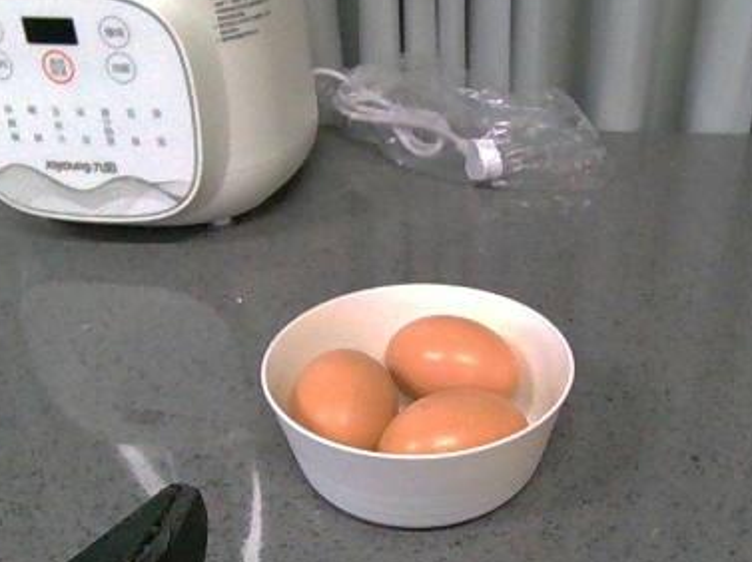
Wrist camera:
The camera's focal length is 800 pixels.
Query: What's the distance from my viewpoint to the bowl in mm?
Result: Approx. 270 mm
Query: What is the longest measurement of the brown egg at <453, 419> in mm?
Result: Approx. 49 mm
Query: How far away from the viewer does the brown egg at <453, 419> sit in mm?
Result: Approx. 277 mm
